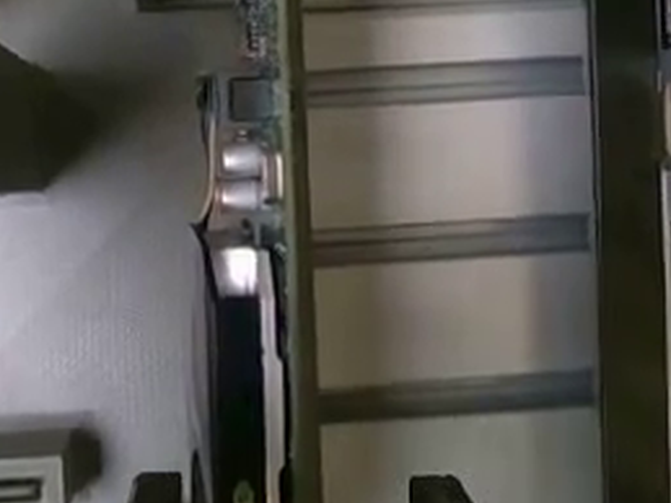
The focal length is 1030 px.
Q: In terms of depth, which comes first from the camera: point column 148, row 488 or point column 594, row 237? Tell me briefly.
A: Pretty sure it's point column 148, row 488.
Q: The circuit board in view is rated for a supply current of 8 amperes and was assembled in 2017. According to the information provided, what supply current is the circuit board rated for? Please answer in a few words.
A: 8 amperes
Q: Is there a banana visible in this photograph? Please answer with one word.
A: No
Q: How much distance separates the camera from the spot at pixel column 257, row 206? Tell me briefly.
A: Looks like 17.7 centimetres.
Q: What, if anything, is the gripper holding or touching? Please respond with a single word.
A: Nothing
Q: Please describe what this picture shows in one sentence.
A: The picture shows a close view of a circuit board seen along its edge, with small electronic components on one side, next to a pale area crossed by several grey horizontal bars.
